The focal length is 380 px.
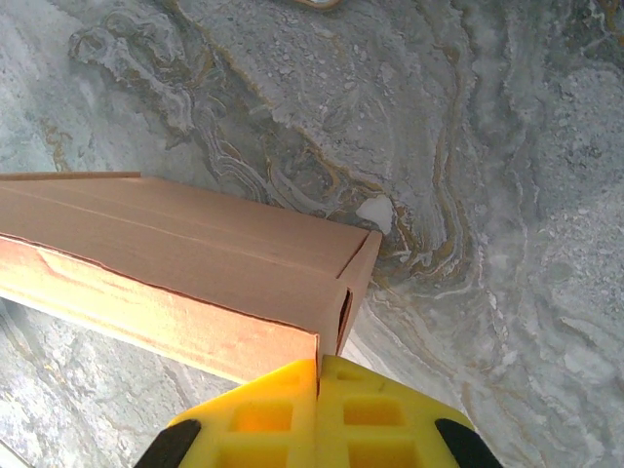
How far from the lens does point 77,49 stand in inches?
9.60

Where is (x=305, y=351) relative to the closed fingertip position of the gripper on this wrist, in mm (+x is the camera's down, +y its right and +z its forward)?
(-5, -3, 5)

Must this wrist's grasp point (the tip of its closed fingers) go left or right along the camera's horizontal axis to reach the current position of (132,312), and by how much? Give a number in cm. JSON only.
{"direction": "left", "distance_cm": 5.7}

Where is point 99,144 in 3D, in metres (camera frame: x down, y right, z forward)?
(-0.058, -0.138, 0.245)

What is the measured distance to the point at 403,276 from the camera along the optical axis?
0.21m

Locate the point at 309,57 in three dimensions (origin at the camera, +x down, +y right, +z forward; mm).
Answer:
(-100, -2, 214)

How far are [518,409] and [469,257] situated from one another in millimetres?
86

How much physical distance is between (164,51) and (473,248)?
21.5 cm

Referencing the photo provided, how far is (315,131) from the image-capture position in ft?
0.71

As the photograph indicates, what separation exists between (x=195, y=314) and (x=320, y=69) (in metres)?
0.16

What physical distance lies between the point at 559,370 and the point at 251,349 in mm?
176

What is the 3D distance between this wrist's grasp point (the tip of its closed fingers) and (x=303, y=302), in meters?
0.02

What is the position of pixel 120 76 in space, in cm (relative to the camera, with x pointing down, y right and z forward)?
(-10.0, -12.2, 23.9)

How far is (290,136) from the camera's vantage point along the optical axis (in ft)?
0.72

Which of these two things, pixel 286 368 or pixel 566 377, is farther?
pixel 566 377

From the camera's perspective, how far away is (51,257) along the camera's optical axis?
0.12 metres

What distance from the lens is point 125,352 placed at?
251mm

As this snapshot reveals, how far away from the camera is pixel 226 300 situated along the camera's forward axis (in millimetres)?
107

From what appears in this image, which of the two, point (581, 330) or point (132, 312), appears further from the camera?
point (581, 330)

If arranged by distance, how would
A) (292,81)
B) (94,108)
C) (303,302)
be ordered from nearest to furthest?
1. (303,302)
2. (292,81)
3. (94,108)

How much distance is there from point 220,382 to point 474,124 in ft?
0.69

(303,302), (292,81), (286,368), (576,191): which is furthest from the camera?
(292,81)

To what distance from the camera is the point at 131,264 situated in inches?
4.66

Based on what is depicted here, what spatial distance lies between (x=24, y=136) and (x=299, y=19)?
201 mm

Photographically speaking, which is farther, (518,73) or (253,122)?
(253,122)

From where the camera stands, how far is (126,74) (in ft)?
0.78

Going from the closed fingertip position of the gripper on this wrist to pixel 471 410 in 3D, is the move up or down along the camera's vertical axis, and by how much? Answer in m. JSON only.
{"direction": "down", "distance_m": 0.062}
